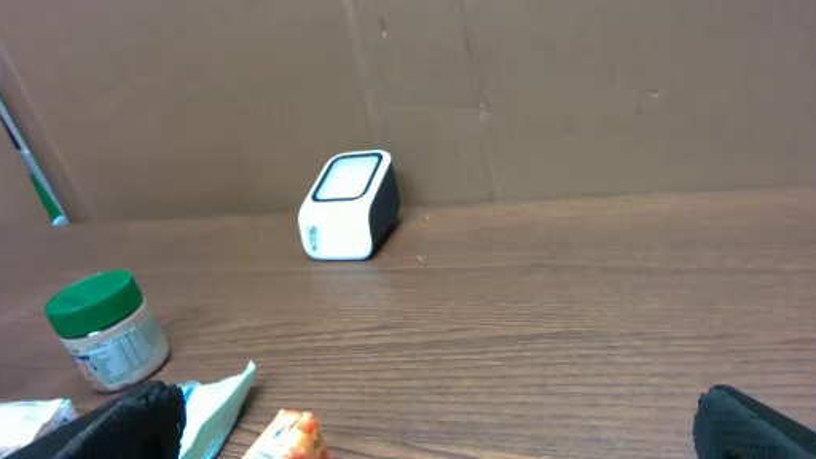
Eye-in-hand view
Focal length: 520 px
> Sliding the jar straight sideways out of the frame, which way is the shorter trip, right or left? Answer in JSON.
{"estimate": "left"}
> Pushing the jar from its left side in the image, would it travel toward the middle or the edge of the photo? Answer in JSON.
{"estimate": "the middle"}
